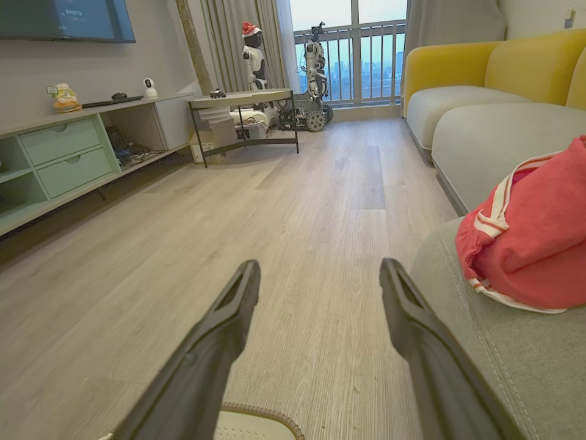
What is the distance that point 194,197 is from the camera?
182.5cm

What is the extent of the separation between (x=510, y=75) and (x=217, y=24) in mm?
3047

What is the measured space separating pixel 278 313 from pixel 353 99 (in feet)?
11.876

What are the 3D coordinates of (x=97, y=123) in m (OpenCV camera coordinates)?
(-1.028, -0.508, 1.691)

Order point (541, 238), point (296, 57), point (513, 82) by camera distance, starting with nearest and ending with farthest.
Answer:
point (541, 238) → point (513, 82) → point (296, 57)

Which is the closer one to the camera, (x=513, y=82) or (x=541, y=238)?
(x=541, y=238)

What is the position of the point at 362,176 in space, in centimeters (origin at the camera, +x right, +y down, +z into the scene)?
(41.9, -25.6, 179.8)

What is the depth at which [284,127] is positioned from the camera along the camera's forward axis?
11.899ft

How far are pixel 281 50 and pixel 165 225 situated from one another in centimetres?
285.4

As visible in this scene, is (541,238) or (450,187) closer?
(541,238)

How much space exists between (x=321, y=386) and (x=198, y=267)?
656 millimetres

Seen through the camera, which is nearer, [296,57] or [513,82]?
[513,82]

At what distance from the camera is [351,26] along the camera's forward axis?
139.15 inches

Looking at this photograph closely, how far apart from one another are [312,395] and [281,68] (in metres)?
3.678

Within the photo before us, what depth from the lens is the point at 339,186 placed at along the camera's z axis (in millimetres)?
1707

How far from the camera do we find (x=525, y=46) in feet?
5.688

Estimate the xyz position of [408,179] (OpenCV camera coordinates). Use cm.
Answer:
(64.4, -22.3, 166.3)

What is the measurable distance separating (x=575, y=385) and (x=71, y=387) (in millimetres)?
939

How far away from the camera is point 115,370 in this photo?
0.767 metres

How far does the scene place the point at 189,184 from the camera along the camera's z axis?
2069mm

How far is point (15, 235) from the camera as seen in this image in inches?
66.52

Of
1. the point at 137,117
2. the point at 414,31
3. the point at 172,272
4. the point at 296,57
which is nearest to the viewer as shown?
the point at 172,272

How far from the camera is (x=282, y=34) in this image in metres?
3.479
